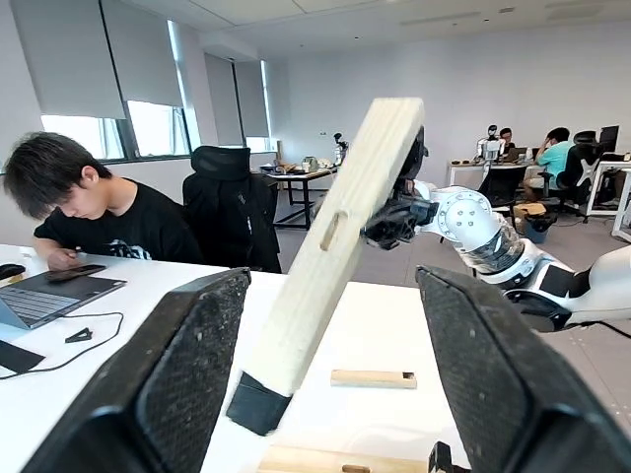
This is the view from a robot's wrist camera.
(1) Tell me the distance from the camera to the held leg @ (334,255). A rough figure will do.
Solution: The held leg @ (334,255) has a depth from the camera of 20 centimetres.
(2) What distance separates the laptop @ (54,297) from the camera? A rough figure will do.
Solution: The distance from the camera to the laptop @ (54,297) comes out to 74 centimetres.
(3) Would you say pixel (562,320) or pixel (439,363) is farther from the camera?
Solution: Between pixel (562,320) and pixel (439,363), the one lying at greater depth is pixel (562,320).
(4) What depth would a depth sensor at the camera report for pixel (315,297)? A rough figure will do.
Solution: Pixel (315,297) is at a depth of 20 centimetres.
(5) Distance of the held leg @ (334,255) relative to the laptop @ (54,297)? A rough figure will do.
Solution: Measured in 3D, the distance from the laptop @ (54,297) to the held leg @ (334,255) is 88 centimetres.
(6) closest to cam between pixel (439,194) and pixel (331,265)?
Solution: Of pixel (439,194) and pixel (331,265), the one in front from the camera's view is pixel (331,265).
